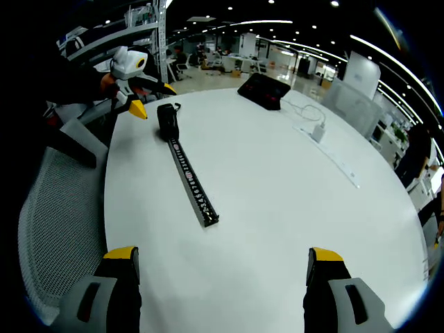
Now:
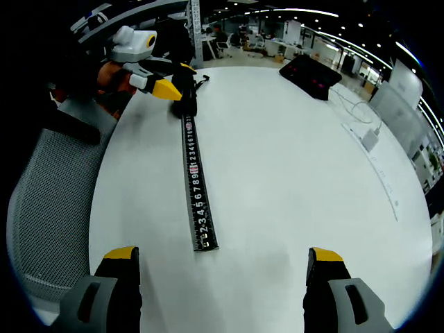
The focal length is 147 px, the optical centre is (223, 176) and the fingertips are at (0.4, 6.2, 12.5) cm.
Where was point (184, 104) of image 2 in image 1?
[169, 129]
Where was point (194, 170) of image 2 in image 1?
[189, 175]
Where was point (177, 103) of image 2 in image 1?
[161, 129]
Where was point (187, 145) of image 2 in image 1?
[180, 159]
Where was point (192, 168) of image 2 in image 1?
[187, 174]
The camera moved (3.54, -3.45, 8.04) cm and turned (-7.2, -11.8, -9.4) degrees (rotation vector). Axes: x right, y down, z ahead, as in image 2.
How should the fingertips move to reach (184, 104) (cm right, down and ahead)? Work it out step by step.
In image 1: (169, 129)
Lens distortion: noticeable, but triangulation still works here
Without the rotation = (169, 129) rotated by (7.2, 11.8, 9.4) degrees = (209, 105)
Shift in x = 209 - 184 = 25 px
Pixels from centre = 209 - 223 = -14 px
Depth = (focal length · move right - pixels from centre · move ahead) / shift = (147 · 3.54 - (-14) · 8.04) / 25 = (520.38 - (-112.56)) / 25 = 632.94 / 25 = 25.3 cm
Right of the camera ≈ -7.6 cm
Down from the camera ≈ -13.9 cm
Offset = (right, down, depth) - fingertips = (-7.6, -13.9, 25.3) - (0.4, 6.2, 12.5) = (-8.0, -20.1, 12.8) cm
Is that point where the fingertips would close? no
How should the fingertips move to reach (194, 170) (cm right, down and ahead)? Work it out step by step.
In image 1: (189, 175)
Lens distortion: small
Without the rotation = (189, 175) rotated by (7.2, 11.8, 9.4) degrees = (222, 154)
Shift in x = 222 - 194 = 28 px
Pixels from centre = 222 - 223 = -1 px
Depth = (focal length · move right - pixels from centre · move ahead) / shift = (147 · 3.54 - (-1) · 8.04) / 28 = (520.38 - (-8.04)) / 28 = 528.42 / 28 = 18.9 cm
Right of the camera = (x - centre x) · depth / focal length = (194 - 223) · 18.9 / 147 = -3.7 cm
Down from the camera = (y - centre y) · depth / focal length = (170 - 176) · 18.9 / 147 = -0.8 cm
Offset = (right, down, depth) - fingertips = (-3.7, -0.8, 18.9) - (0.4, 6.2, 12.5) = (-4.1, -7.0, 6.4) cm
Is that point where the fingertips would close? no
